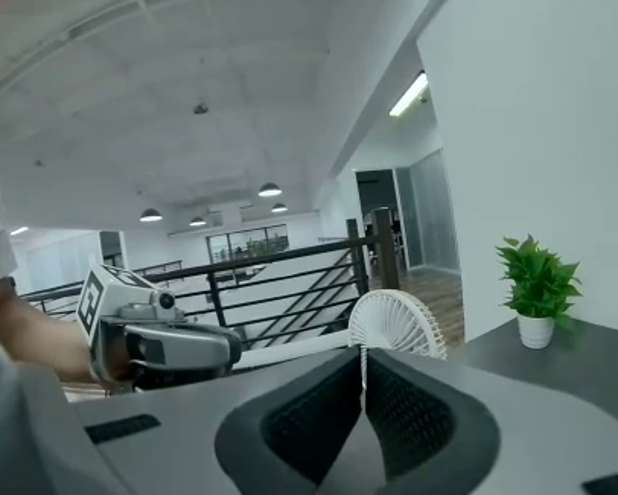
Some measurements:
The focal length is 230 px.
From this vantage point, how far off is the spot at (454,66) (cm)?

70 cm

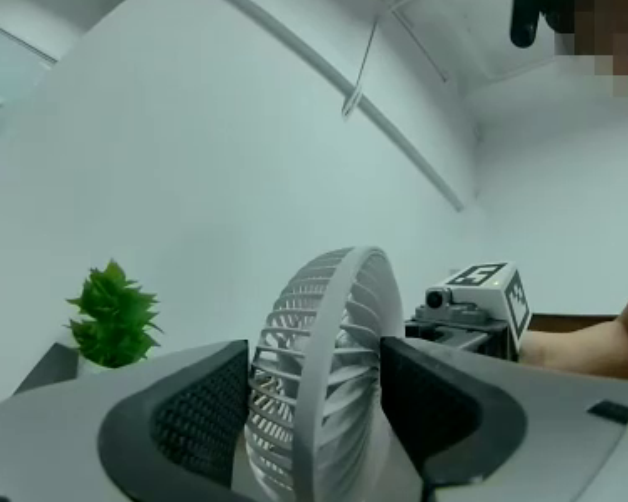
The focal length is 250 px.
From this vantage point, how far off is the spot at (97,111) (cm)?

54 cm

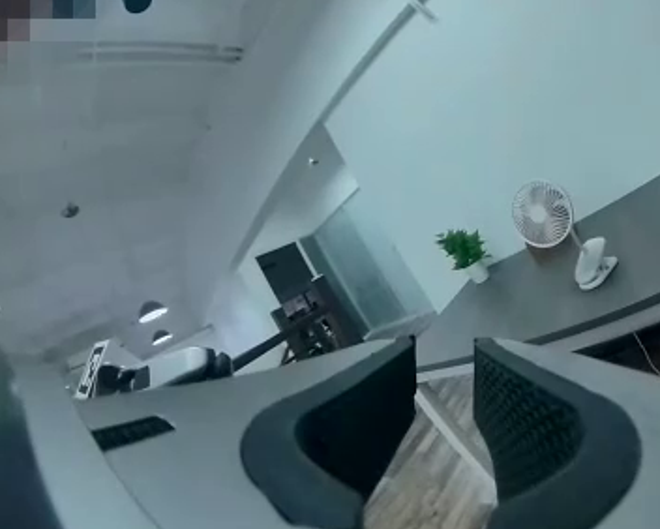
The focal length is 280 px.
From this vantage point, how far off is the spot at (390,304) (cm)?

489 cm

